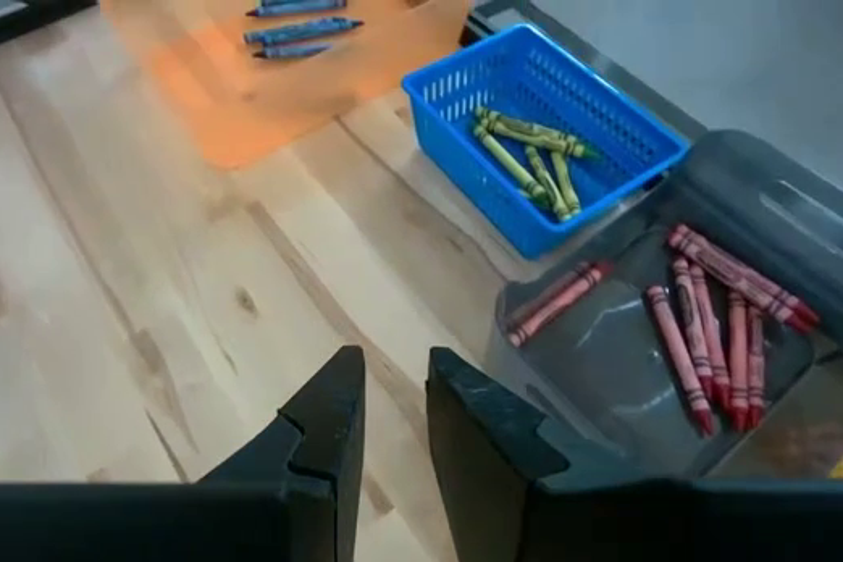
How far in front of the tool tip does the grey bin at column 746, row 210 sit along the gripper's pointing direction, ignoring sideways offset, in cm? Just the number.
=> 20.4
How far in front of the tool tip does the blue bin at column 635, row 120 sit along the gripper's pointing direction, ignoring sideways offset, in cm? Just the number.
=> 25.4
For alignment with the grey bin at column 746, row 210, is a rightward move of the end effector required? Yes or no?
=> yes
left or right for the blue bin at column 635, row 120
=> right
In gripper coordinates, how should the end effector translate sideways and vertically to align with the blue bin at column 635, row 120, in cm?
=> 16.7 right / 3.9 up
